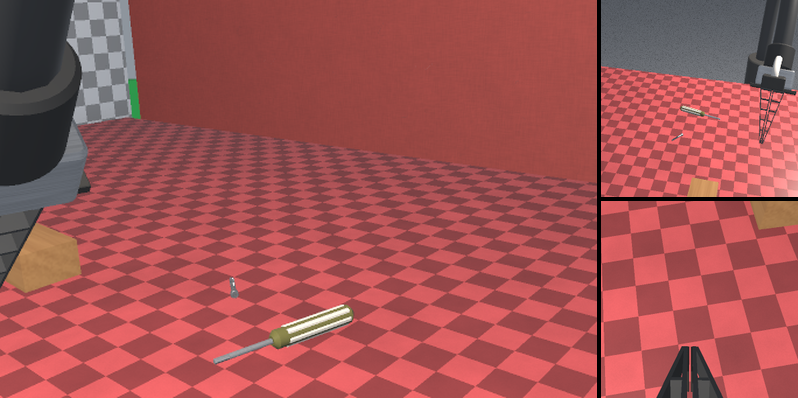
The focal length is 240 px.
How far off is the surface at [737, 236] from whoever took this picture in cm? Answer: 20.2
What's the depth of the surface at [753, 354] in this frame in cm? Answer: 16.0
is the surface at [660, 277] further away than 30cm from cam Answer: no
